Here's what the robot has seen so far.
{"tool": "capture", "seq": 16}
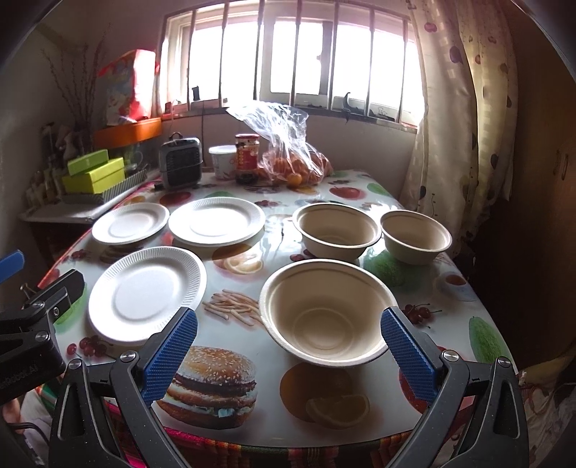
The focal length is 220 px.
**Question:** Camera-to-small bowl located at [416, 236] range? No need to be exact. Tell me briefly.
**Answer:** About 35 centimetres from the camera.

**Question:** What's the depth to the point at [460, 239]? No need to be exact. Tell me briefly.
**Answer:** About 55 centimetres from the camera.

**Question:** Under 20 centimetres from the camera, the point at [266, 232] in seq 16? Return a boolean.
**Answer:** false

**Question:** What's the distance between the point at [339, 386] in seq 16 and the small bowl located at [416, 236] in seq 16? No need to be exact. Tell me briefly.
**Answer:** Straight line: 30 centimetres.

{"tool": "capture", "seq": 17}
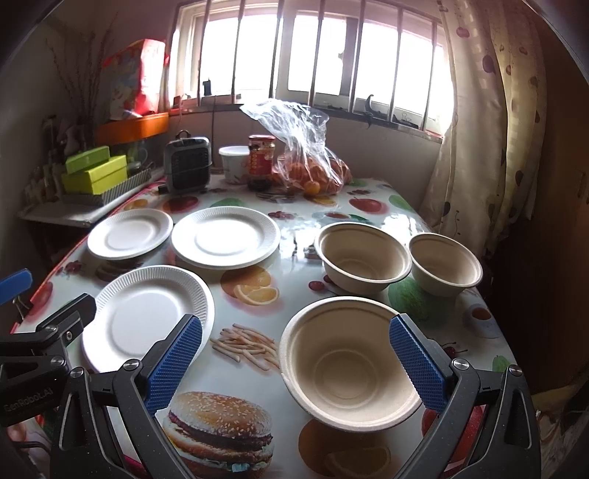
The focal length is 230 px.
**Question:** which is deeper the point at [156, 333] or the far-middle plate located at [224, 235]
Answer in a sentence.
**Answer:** The far-middle plate located at [224, 235] is the farther one.

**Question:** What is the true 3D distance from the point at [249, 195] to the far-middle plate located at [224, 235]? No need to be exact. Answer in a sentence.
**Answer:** It's about 19 centimetres.

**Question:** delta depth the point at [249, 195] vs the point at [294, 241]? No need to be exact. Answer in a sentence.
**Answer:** Depth difference is 15 centimetres.

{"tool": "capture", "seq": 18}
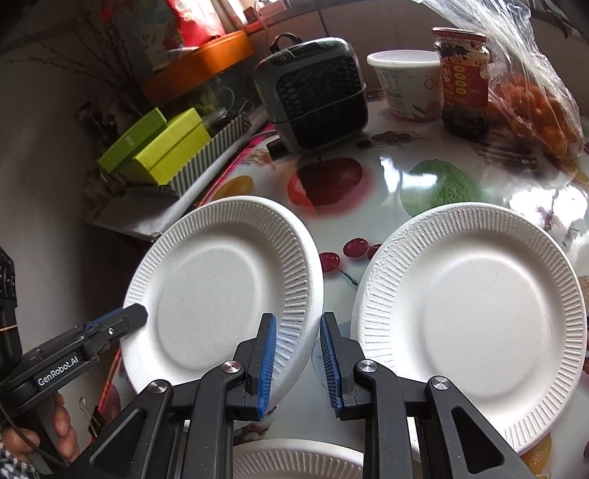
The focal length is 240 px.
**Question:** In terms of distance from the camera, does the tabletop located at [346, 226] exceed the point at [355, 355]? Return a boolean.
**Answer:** true

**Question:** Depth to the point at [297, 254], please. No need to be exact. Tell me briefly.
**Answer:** Somewhere near 15 centimetres.

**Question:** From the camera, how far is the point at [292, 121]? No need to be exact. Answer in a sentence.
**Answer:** It's about 24 centimetres away.

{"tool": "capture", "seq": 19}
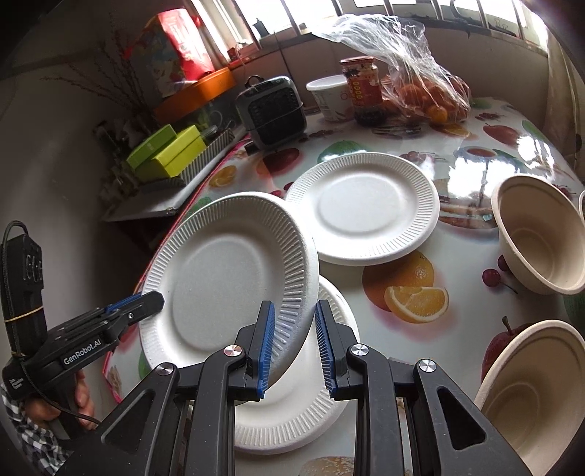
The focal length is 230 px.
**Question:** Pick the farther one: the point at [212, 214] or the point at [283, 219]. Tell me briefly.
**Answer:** Probably the point at [212, 214].

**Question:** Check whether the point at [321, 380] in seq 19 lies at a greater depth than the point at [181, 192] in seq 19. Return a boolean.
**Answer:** false

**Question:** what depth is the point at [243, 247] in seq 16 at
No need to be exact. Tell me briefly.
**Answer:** About 33 centimetres from the camera.

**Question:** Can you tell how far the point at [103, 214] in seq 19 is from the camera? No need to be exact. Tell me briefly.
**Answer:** About 78 centimetres.

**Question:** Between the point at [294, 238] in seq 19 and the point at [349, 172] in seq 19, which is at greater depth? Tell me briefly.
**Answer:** Farther: the point at [349, 172] in seq 19

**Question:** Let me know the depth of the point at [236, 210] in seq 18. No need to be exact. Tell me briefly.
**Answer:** 19 centimetres.

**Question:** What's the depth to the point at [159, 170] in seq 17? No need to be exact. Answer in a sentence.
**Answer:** That's 69 centimetres.

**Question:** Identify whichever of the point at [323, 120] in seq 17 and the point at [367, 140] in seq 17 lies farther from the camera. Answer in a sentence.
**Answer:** That would be the point at [367, 140] in seq 17.

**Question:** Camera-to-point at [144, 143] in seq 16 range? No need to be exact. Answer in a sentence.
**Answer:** That's 65 centimetres.

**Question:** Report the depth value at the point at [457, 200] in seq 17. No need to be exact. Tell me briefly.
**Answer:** Roughly 49 centimetres.

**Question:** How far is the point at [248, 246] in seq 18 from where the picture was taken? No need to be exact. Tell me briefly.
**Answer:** Maybe 17 centimetres.

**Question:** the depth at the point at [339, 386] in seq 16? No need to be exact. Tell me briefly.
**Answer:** Depth: 17 centimetres.

